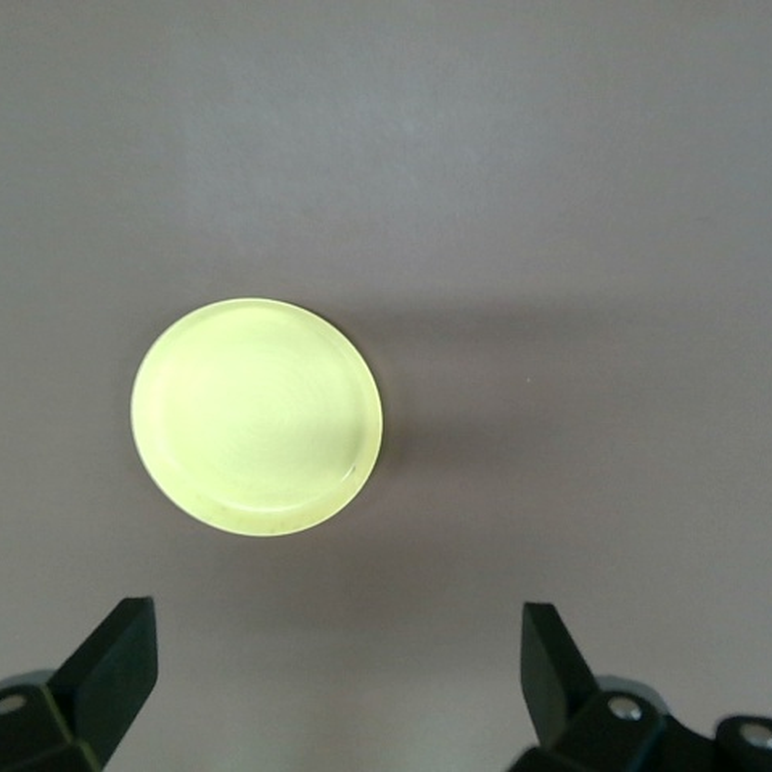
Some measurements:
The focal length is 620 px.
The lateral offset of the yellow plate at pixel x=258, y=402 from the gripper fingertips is 83 millimeters to the left.
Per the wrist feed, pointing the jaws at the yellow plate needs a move up.
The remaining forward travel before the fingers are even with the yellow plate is 313 millimeters.
